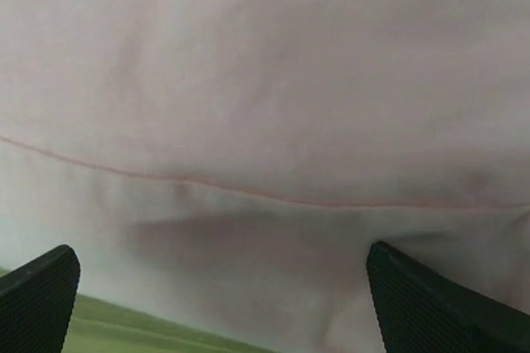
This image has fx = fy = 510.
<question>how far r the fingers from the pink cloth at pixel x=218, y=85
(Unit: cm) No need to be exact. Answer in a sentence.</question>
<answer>The separation between the fingertips and the pink cloth at pixel x=218, y=85 measures 5 cm.</answer>
